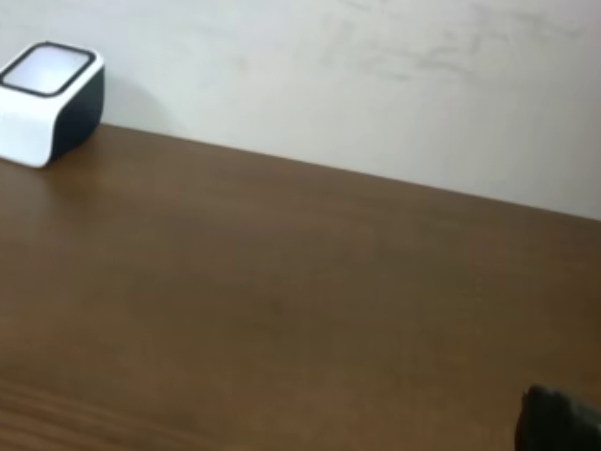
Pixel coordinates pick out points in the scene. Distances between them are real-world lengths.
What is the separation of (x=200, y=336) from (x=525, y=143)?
434mm

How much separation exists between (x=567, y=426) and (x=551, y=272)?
1.595 feet

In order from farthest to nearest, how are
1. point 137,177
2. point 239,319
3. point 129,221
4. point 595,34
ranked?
point 595,34 → point 137,177 → point 129,221 → point 239,319

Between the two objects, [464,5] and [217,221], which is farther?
[464,5]

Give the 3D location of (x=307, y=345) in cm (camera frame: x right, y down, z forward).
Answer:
(0.3, 8.0, 37.3)

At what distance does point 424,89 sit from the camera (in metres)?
0.594

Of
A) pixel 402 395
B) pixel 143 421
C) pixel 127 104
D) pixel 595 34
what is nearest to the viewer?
pixel 143 421

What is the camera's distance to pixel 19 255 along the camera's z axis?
383 millimetres

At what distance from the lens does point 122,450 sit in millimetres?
272

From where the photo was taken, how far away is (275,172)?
599mm

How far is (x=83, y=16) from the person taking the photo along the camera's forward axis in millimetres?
565

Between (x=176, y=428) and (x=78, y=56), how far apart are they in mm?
404

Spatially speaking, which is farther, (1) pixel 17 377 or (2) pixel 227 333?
(2) pixel 227 333

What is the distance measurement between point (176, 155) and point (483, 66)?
12.97 inches

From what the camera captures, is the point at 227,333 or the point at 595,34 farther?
the point at 595,34

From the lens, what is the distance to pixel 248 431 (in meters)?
0.301

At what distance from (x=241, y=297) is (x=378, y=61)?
0.312 metres

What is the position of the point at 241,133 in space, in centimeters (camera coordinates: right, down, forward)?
(-6.9, -10.6, 62.4)

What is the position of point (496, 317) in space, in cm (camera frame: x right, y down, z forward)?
(15.0, 7.1, 45.0)

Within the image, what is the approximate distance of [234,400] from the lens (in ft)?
1.038

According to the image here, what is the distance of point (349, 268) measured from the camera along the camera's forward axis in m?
0.466

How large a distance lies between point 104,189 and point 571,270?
0.440m

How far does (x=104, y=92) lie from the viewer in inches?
22.02
